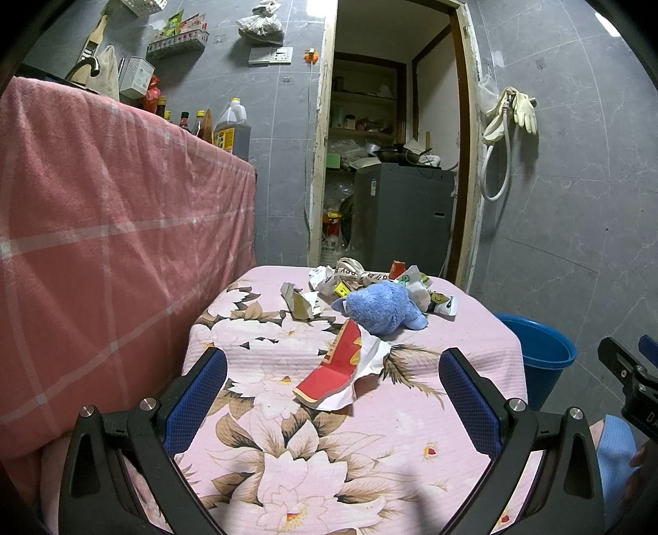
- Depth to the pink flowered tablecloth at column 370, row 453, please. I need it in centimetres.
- around 14.9cm
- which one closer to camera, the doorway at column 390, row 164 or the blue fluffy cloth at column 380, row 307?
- the blue fluffy cloth
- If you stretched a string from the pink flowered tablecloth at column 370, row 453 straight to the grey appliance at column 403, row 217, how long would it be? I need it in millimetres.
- around 1338mm
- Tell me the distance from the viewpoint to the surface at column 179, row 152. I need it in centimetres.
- around 25.7cm
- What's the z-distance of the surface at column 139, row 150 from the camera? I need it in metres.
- around 0.174m
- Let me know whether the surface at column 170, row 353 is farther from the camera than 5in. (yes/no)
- yes
